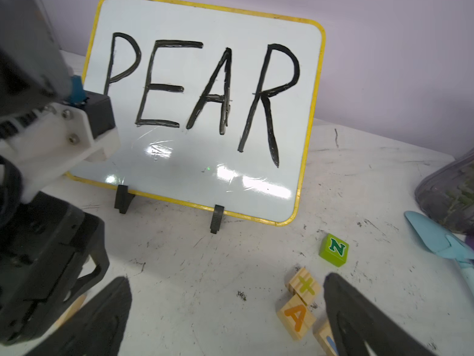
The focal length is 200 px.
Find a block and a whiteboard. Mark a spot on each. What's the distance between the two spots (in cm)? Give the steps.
Block: pixel (298, 319), depth: about 22.7 cm
Whiteboard: pixel (180, 161), depth: about 29.6 cm
Gap in the image plane: about 22.2 cm
Depth gap = 29.6 - 22.7 = 6.9 cm
Distance = sqrt(gap in the image plane^2 + depth gap^2) = sqrt(22.2^2 + 6.9^2) = 23.2 cm
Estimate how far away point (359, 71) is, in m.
0.459
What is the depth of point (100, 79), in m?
0.313
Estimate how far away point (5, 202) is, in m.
0.106
